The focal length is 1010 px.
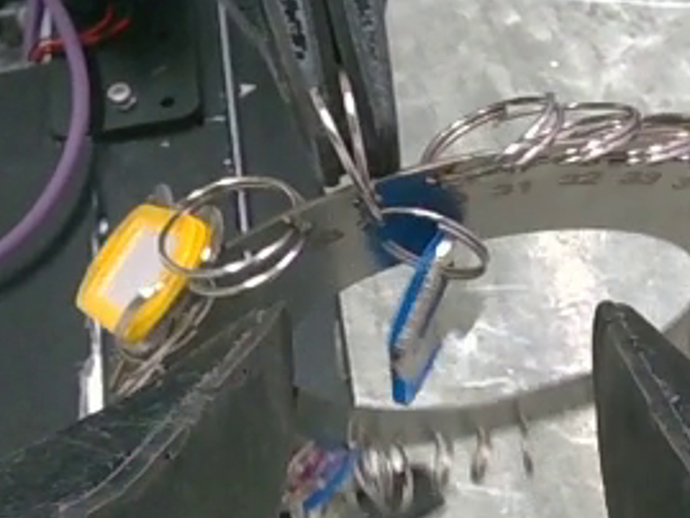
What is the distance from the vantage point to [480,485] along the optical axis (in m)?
0.393

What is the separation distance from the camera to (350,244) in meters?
0.155

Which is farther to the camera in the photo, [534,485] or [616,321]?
[534,485]

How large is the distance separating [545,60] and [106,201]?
8.46 inches

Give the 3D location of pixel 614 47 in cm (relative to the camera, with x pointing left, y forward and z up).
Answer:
(-13.2, 47.7, 10.3)

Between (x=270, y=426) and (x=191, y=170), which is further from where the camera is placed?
(x=191, y=170)

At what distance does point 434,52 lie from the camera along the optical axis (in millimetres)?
489

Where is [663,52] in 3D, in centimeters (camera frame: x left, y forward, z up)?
(-15.5, 47.2, 10.0)

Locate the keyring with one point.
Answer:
(668,203)

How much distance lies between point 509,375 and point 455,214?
0.269 metres

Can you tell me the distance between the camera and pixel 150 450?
0.310 feet

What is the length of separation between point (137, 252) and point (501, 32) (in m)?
0.360

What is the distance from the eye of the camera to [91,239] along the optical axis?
1.508 feet

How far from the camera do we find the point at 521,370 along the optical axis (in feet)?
1.347

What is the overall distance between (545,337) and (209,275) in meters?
0.278

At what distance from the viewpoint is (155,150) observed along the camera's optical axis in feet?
1.576

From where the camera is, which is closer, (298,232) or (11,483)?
(11,483)

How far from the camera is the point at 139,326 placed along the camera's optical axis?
0.161 metres
